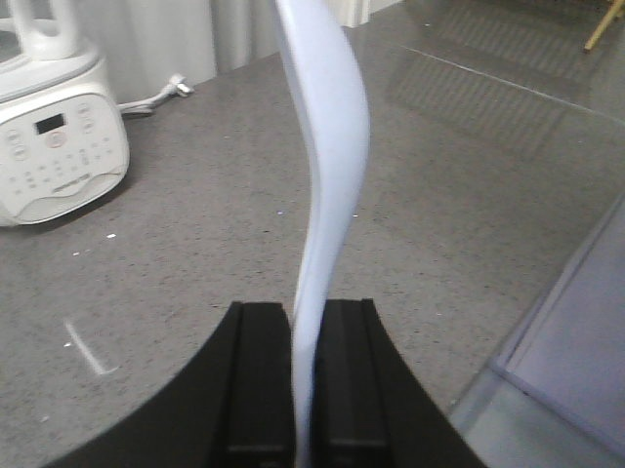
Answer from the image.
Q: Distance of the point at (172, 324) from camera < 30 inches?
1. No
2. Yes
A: 2.
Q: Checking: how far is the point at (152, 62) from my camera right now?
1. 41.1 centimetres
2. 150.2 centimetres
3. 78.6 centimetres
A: 3.
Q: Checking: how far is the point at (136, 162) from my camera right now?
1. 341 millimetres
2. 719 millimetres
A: 2.
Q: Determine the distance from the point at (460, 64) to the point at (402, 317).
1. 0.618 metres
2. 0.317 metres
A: 1.
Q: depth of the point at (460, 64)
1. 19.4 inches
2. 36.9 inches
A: 2.
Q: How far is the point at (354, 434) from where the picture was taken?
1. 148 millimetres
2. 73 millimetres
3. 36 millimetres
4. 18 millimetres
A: 2.
